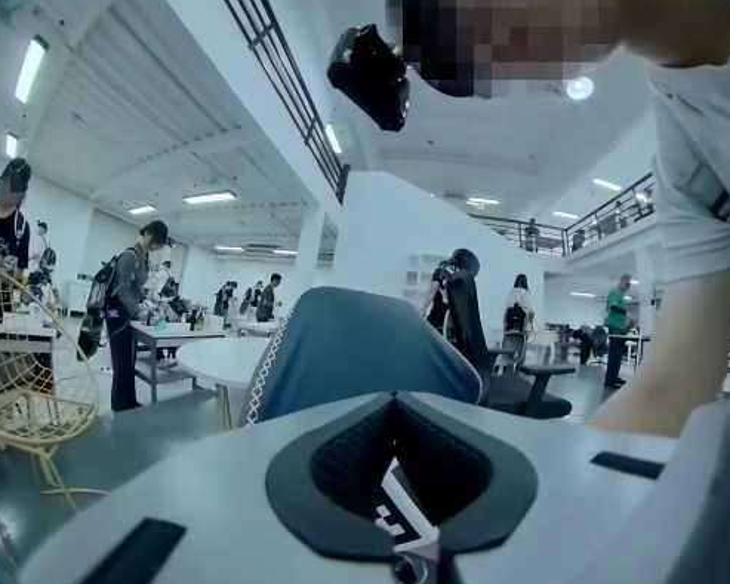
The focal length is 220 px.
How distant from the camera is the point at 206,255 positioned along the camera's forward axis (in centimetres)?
530.0

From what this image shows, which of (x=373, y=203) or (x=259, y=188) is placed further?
(x=373, y=203)

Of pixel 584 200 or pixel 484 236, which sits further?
pixel 584 200

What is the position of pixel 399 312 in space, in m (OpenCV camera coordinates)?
(0.059, 0.035, 0.388)

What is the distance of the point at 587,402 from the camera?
147.5 cm

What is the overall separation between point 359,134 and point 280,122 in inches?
119.32

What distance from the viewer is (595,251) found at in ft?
9.85

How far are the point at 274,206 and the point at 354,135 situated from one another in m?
2.36

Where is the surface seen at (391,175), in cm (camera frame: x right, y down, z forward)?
(43.6, -206.5, 366.2)

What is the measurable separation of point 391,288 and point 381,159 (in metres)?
4.58

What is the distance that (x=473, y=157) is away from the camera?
193.55 inches

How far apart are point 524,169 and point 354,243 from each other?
524.6 cm

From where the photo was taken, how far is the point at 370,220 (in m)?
3.53

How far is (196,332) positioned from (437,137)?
5.90 meters

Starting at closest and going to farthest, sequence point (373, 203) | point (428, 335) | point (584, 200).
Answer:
point (428, 335)
point (373, 203)
point (584, 200)

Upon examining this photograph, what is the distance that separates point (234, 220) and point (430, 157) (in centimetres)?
504.8

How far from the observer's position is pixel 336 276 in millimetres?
3445

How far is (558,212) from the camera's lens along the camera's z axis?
580.2cm

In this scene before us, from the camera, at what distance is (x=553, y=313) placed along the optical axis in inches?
190.20

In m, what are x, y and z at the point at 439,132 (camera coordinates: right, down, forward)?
(1.652, -3.784, 4.402)

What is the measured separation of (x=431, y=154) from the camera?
524.4 cm

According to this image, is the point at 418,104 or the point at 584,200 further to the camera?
the point at 584,200

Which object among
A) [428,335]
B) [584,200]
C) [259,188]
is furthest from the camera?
[584,200]
